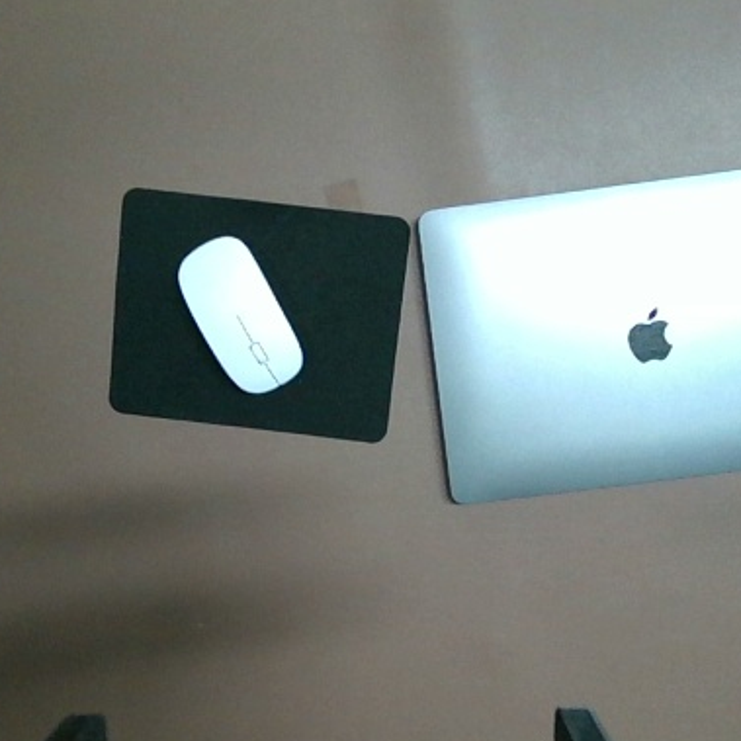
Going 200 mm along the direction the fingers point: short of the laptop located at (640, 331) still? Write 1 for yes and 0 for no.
1
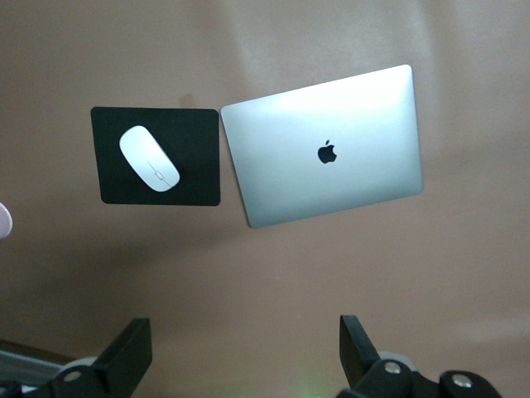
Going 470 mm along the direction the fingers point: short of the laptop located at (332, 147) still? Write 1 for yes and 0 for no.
0
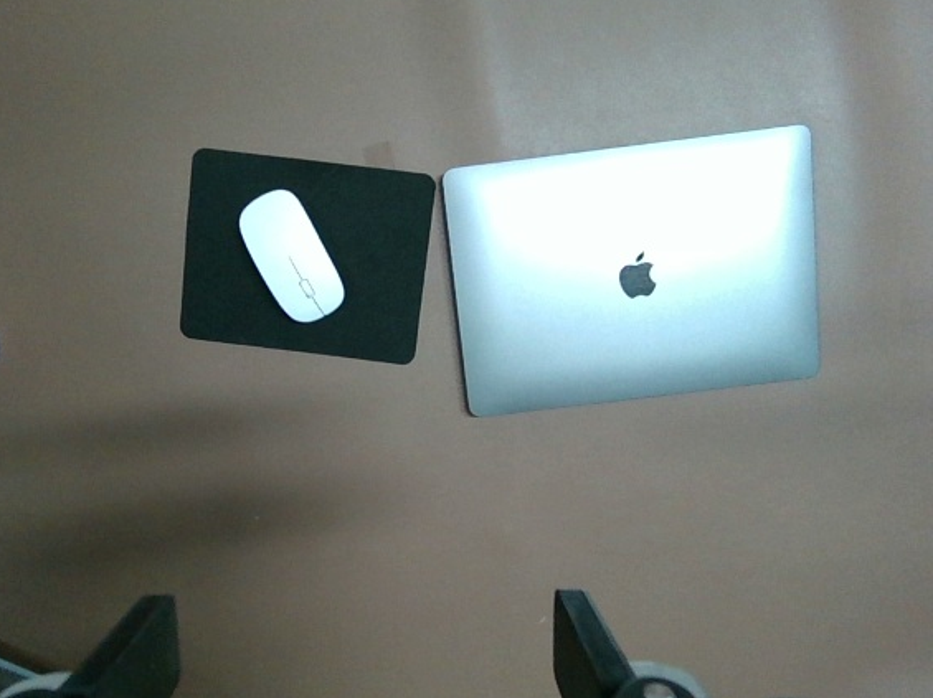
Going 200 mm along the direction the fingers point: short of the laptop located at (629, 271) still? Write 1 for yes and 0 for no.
1
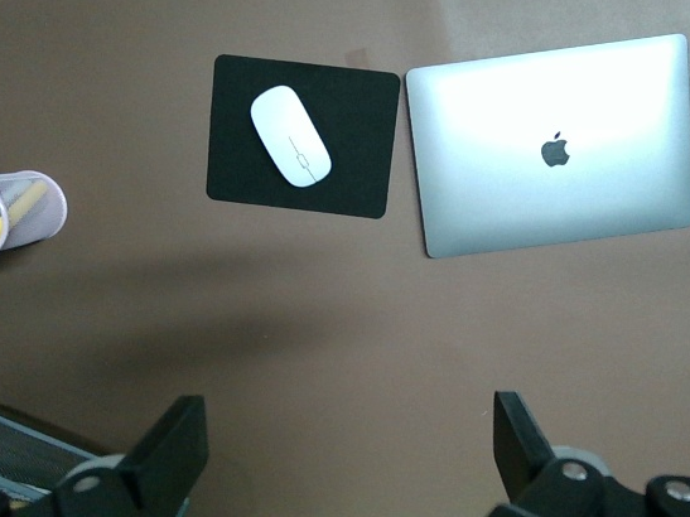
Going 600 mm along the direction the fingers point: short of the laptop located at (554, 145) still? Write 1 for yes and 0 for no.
0
